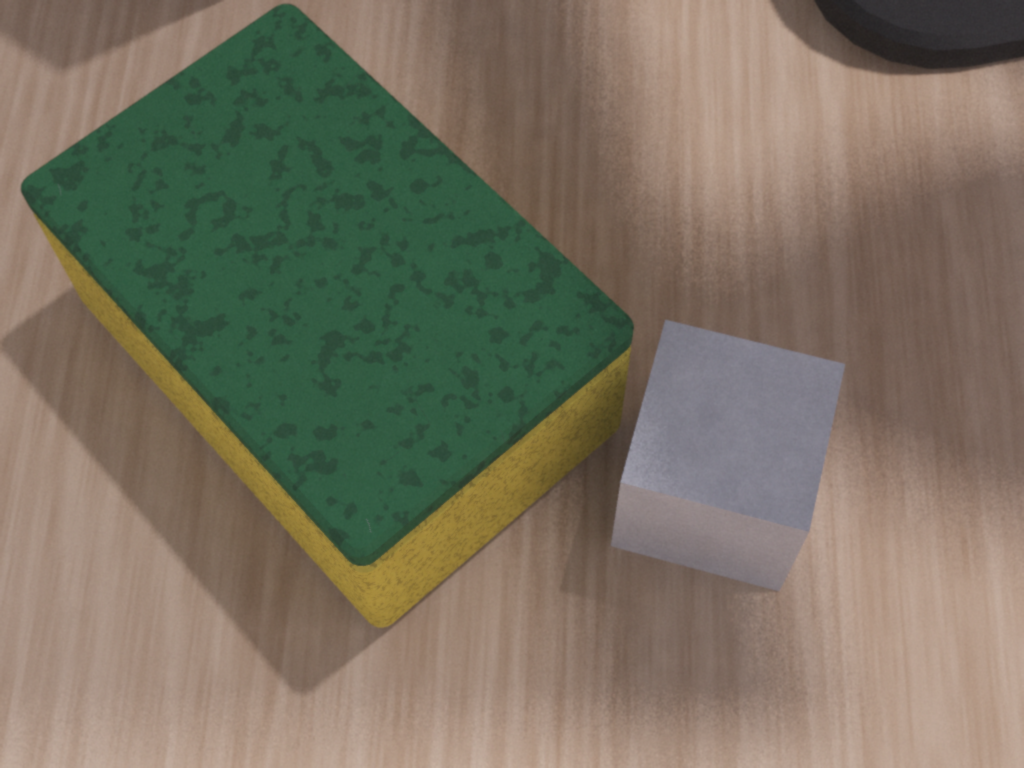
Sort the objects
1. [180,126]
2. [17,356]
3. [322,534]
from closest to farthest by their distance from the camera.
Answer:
[322,534] → [180,126] → [17,356]

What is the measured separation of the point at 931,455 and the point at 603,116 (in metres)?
0.092

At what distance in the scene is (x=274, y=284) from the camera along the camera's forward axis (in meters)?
0.234

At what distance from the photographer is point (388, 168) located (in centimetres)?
24.3

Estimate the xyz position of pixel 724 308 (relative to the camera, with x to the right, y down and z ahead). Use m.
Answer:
(0.039, -0.014, 0.275)

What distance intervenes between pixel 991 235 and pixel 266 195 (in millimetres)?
137

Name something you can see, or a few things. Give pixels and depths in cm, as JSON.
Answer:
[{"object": "sponge", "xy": [337, 306], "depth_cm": 23.2}]

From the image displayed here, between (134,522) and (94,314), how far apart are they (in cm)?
4.1

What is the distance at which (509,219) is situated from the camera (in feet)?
0.782

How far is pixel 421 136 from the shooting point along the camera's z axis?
246 mm

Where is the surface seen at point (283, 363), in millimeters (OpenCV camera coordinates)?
(-35, -3, 228)

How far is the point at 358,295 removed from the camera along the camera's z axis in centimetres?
23.3

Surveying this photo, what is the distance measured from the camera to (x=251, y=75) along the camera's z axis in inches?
9.89

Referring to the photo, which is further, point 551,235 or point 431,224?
point 551,235

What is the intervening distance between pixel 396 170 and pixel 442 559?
0.064 m

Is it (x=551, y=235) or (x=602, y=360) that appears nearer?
(x=602, y=360)

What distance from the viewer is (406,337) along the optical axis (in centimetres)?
22.9

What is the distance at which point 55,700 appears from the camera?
0.803 feet
